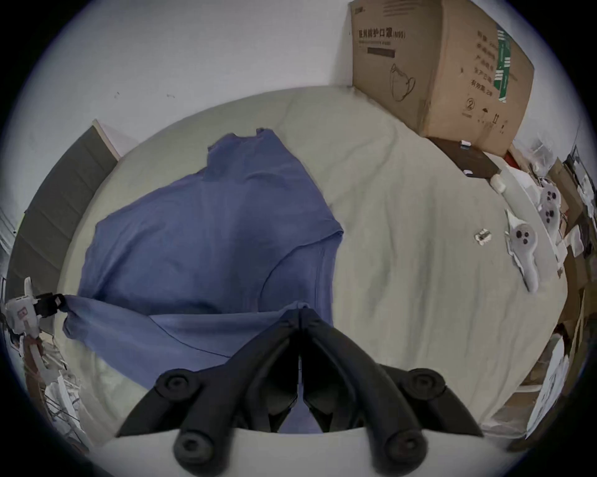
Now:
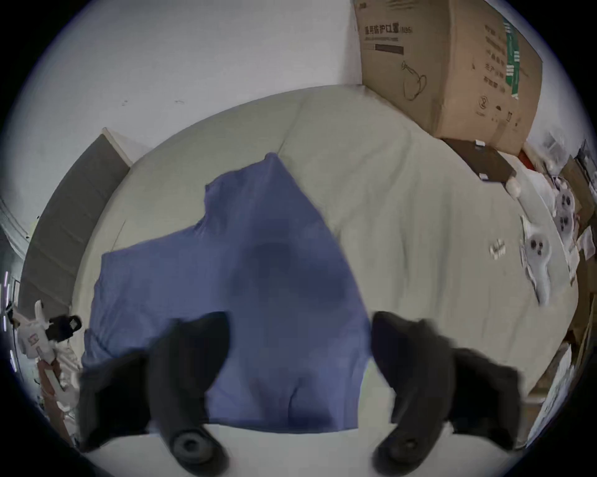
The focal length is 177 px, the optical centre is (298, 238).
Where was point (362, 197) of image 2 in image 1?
[349, 184]
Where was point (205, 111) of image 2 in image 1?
[197, 105]
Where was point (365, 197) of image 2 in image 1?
[353, 184]
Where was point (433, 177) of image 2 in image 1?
[417, 169]
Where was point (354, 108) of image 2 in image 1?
[343, 107]
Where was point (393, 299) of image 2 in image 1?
[381, 275]
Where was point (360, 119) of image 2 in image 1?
[349, 116]
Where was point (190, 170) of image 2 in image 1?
[181, 159]
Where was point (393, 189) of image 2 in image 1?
[379, 178]
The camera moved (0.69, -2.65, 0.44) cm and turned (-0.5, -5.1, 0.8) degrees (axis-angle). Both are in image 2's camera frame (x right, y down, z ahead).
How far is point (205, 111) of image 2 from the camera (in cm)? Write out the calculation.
In image 1: (197, 105)
Lens distortion: too large to triangulate
Depth by eye ≈ 68.6 cm
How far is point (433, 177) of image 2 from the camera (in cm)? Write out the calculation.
In image 1: (417, 169)
Lens distortion: too large to triangulate
Depth by eye ≈ 24.2 cm
